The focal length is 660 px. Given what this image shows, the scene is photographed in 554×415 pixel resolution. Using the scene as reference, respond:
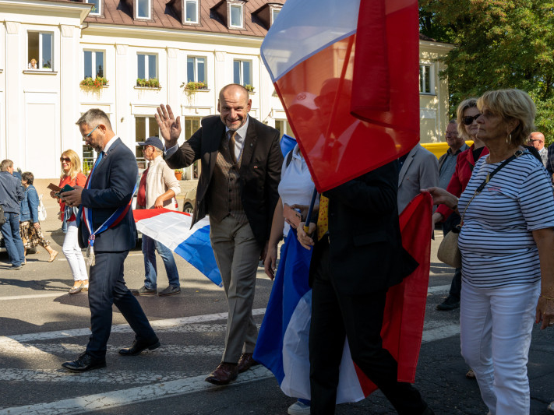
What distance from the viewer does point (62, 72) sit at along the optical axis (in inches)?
1170

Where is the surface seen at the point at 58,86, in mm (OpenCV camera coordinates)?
(-10063, -5592, 29733)

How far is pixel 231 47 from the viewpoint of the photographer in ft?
120

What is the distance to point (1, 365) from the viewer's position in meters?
5.20

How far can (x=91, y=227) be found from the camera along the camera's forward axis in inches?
209

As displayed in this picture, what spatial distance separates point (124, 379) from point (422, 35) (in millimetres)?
40222

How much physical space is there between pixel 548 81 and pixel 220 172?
31361 mm

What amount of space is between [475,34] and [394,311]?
106 feet

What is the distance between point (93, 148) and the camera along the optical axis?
18.2 feet

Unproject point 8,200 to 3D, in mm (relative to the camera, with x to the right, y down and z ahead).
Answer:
(-4803, -126, 11534)

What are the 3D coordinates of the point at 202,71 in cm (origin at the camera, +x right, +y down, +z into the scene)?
(-414, -753, 3620)

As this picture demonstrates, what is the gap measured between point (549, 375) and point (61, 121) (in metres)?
28.0

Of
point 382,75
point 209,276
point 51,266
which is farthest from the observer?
point 51,266

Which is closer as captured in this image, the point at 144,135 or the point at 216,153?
the point at 216,153

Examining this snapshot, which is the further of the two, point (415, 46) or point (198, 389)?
point (198, 389)

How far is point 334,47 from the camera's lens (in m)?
3.34

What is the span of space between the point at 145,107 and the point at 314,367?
31749 millimetres

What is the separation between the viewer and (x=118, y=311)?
7231 mm

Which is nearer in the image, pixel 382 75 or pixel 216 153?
pixel 382 75

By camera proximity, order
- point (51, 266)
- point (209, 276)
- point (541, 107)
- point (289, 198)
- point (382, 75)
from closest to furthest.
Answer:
point (382, 75), point (289, 198), point (209, 276), point (51, 266), point (541, 107)

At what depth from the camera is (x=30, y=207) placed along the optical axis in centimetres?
1219

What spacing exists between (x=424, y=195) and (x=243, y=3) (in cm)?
3553

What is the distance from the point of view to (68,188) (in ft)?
18.0
